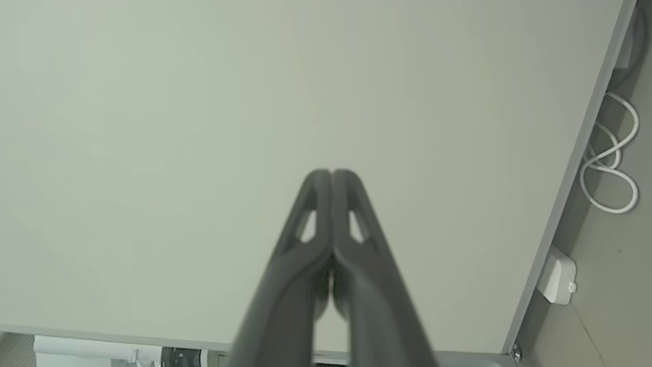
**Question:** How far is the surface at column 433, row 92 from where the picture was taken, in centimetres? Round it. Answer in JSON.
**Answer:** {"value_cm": 72}

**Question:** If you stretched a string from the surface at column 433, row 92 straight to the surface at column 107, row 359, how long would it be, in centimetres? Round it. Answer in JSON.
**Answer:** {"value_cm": 102}

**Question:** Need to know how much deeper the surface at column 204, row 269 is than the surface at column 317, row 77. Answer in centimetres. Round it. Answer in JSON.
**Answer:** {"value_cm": 20}

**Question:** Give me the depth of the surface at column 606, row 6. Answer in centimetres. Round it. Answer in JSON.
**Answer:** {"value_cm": 65}

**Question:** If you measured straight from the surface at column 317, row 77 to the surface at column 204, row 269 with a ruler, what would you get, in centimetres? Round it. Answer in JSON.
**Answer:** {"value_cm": 46}

